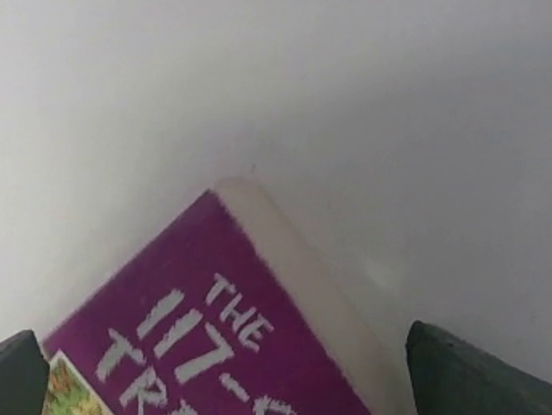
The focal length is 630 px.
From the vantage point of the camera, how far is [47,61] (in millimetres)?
186

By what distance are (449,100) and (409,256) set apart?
0.123 ft

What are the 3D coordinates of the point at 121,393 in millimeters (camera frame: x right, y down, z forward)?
(-40, 49, 158)

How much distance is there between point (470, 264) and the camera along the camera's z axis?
0.15 meters

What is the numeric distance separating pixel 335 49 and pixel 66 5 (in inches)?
3.19

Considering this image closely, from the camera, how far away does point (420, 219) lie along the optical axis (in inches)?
6.05

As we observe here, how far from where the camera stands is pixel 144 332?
15.4 cm

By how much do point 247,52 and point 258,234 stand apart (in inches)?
1.96

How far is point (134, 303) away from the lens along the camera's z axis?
15.5 cm

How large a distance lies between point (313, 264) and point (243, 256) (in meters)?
0.02

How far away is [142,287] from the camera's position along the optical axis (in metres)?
0.15

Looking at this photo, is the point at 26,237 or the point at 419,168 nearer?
the point at 419,168

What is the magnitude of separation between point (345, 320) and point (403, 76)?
0.194 ft

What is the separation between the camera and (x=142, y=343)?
155 millimetres

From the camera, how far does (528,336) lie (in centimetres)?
14.7

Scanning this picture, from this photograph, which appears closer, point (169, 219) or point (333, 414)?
point (333, 414)

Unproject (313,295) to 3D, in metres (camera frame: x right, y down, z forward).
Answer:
(0.009, 0.021, 0.147)

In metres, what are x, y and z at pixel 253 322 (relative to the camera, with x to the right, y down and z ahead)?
(-0.005, 0.026, 0.142)

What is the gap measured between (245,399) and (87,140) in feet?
0.29

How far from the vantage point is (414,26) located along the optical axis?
151 millimetres
